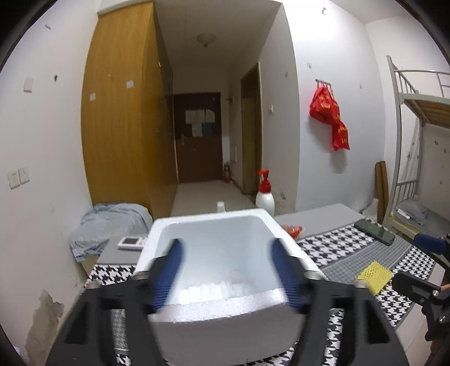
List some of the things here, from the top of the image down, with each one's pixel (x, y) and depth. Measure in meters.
1. brown door: [251, 102], 2.498 m
2. red plastic bag: [324, 108], 1.124 m
3. brown door: [197, 116], 3.501 m
4. wooden wardrobe: [127, 133], 1.125 m
5. red fire extinguisher: [227, 170], 3.813 m
6. white bottle: [264, 199], 0.386 m
7. gray cloth: [104, 221], 1.042 m
8. red plastic packet: [295, 231], 0.449 m
9. white remote control: [130, 243], 0.428 m
10. white foam box: [227, 305], 0.110 m

